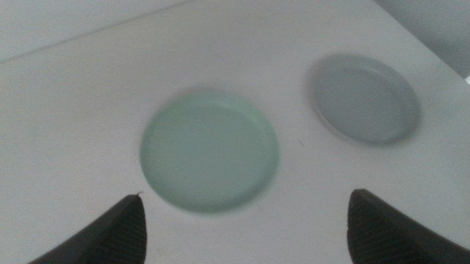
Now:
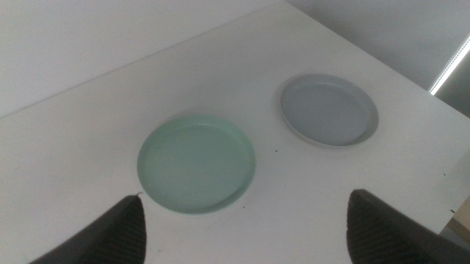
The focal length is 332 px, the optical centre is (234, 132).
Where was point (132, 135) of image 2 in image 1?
[135, 107]
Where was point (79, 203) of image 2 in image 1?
[69, 186]
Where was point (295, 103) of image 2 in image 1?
[327, 88]
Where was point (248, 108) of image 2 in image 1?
[272, 87]
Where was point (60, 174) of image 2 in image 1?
[48, 147]
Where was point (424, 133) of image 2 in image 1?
[467, 140]
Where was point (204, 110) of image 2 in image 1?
[221, 84]
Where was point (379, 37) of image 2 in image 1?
[424, 15]
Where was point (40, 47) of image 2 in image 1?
out of view
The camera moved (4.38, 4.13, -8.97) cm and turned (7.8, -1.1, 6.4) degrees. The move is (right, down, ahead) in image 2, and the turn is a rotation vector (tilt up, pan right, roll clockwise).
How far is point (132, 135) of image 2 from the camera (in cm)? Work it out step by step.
In image 1: (135, 107)
Lens distortion: small
Corrected for the turn = (135, 107) rotated by (-7.8, 1.1, -6.4) degrees = (142, 163)
Disparity in y = 163 - 135 = 28 px
Pixels from centre = 163 - 132 = 31 px
Depth = (focal length × move down - pixels from centre × move ahead) / disparity = (332 × 4.13 - 31 × (-8.97)) / 28 = (1371.16 - (-278.07)) / 28 = 1649.23 / 28 = 58.9 cm
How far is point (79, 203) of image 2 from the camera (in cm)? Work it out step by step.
In image 1: (69, 186)
Lens distortion: small
Corrected for the turn = (69, 186) rotated by (-7.8, 1.1, -6.4) degrees = (81, 251)
Disparity in y = 251 - 203 = 48 px
Pixels from centre = 251 - 132 = 119 px
Depth = (focal length × move down - pixels from centre × move ahead) / disparity = (332 × 4.13 - 119 × (-8.97)) / 48 = (1371.16 - (-1067.43)) / 48 = 2438.59 / 48 = 50.8 cm
